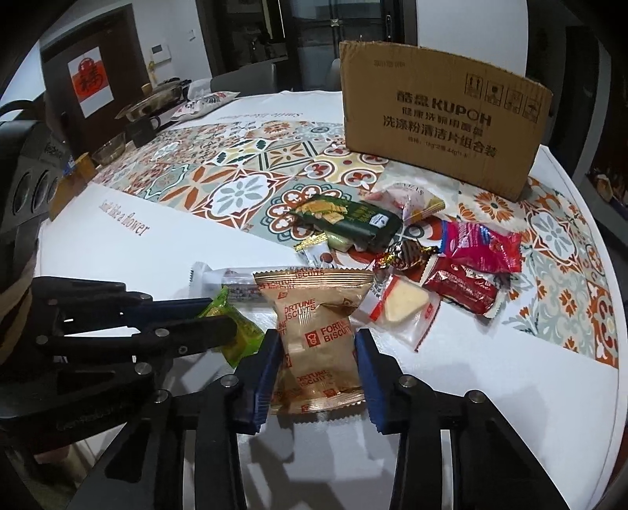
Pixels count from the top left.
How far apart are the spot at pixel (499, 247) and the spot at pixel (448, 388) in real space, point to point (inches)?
4.2 inches.
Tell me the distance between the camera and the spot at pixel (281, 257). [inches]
7.6 inches.
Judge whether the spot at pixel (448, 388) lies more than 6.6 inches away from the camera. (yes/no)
No.
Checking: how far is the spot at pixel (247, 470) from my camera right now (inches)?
4.0 inches.
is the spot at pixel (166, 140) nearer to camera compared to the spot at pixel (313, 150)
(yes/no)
No.
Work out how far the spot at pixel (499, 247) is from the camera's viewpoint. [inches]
5.6 inches.
